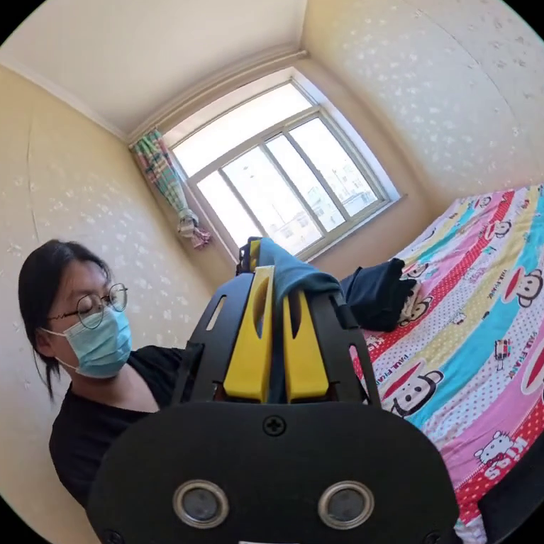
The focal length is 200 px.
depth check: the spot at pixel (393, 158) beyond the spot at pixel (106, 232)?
yes
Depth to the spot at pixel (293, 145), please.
The range from the camera to the spot at pixel (293, 145) is 181 centimeters.
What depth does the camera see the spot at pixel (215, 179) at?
The distance from the camera to the spot at pixel (215, 179) is 184 centimeters.
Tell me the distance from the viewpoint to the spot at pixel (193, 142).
The camera depth at the spot at pixel (193, 142) is 183 centimeters.
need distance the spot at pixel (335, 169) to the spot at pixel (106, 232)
The Euclidean distance from the spot at pixel (335, 169) to the spot at pixel (106, 232) measures 203 centimeters.
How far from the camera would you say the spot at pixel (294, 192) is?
In this image, the depth of the spot at pixel (294, 192) is roughly 184 centimeters.
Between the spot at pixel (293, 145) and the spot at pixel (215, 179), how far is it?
distance from the spot at pixel (215, 179) to the spot at pixel (293, 145) is roughly 86 centimeters
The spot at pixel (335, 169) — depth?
The distance from the camera to the spot at pixel (335, 169) is 185 centimeters.
